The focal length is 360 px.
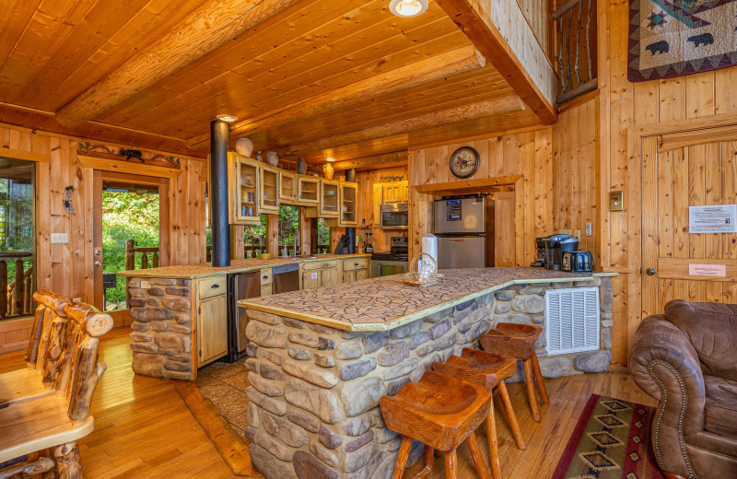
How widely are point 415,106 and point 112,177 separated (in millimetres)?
3737

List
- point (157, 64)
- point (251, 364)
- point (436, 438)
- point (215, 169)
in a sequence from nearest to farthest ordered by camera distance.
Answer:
1. point (436, 438)
2. point (251, 364)
3. point (157, 64)
4. point (215, 169)

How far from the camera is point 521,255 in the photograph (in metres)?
4.12

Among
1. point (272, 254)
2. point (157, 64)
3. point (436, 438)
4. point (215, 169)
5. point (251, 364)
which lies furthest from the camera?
point (272, 254)

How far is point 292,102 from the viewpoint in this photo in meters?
3.35

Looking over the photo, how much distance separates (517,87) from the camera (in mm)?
2766

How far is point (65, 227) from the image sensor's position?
3.96 meters

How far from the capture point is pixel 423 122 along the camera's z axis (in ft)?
12.2

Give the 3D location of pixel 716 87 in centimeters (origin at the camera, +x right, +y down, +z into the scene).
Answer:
(266, -116, 272)

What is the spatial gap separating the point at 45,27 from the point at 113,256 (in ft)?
9.73

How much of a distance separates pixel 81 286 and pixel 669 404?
5.33 metres

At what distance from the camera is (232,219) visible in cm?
381

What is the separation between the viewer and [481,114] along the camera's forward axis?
340 cm

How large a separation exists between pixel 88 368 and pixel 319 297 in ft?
3.48

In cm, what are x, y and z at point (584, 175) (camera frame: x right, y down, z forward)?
(209, -62, 343)

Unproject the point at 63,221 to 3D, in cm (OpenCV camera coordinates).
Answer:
(-339, -20, 394)

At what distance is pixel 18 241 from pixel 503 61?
492 centimetres

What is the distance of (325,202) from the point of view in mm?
5543

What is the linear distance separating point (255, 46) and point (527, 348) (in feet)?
8.48

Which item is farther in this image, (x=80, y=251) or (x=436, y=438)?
(x=80, y=251)

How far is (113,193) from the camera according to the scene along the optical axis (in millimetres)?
4410

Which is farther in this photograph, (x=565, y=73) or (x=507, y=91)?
(x=565, y=73)

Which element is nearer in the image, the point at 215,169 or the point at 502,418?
the point at 502,418
